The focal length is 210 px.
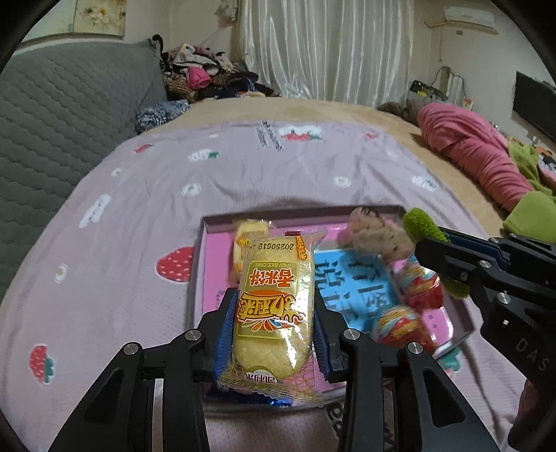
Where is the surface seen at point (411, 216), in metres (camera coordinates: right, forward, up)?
(0.093, 0.125, 0.015)

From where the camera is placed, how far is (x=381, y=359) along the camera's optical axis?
0.215 ft

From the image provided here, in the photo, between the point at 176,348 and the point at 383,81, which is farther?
the point at 383,81

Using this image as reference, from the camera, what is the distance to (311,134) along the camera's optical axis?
0.58m

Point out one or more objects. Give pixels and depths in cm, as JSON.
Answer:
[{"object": "rice cake packet", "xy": [273, 306], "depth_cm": 9.7}]

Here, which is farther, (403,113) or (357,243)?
(403,113)

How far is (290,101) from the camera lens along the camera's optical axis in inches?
42.48

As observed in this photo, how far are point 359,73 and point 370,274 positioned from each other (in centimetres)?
271.9

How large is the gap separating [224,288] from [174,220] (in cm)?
14.2

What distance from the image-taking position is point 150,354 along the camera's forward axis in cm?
6.6

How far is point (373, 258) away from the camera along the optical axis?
10.40 inches

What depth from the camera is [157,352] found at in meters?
0.07

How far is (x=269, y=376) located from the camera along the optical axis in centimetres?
7.9

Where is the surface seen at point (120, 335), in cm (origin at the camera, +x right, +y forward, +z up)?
(-16.8, 17.1, -10.6)

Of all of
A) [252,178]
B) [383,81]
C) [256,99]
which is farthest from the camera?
[383,81]

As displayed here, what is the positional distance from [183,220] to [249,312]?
24.6 centimetres

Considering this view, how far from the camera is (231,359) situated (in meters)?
0.09

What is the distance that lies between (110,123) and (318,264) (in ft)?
3.06
